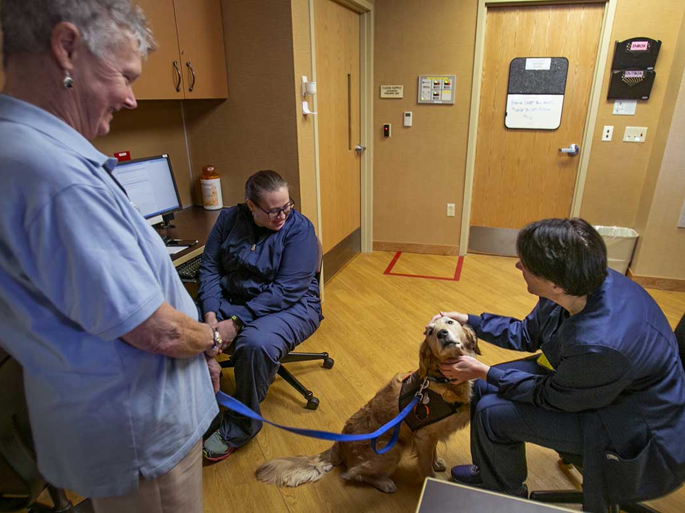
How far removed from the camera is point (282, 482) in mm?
1707

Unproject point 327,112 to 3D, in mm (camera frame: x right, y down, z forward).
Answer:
(-109, -1036, 3235)

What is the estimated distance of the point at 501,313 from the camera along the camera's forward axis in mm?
3084

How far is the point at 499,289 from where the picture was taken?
347 centimetres

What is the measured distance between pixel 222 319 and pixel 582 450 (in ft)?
4.64

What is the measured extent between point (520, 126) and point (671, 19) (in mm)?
1169

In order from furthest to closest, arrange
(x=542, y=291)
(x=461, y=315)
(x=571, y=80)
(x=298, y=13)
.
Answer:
(x=571, y=80) → (x=298, y=13) → (x=461, y=315) → (x=542, y=291)

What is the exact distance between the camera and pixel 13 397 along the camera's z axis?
107cm

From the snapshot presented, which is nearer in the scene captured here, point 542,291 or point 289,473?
point 542,291

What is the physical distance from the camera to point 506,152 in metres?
3.88

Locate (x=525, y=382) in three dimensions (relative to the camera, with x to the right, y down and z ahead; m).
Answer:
(0.57, 0.39, 1.39)

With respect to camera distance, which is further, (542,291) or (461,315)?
(461,315)

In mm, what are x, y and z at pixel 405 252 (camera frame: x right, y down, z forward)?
(603, -36, 4300)

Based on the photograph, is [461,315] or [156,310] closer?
[156,310]

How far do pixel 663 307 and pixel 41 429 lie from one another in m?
3.62

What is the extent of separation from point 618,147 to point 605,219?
59 cm

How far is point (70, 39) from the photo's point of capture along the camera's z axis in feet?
2.36

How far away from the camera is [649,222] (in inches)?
129

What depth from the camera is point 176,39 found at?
7.59 ft

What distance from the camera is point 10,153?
0.67 meters

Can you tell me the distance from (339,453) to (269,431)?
0.44 meters

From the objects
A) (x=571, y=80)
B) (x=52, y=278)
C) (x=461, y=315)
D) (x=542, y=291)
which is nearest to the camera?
(x=52, y=278)

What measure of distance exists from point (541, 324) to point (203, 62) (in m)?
2.20
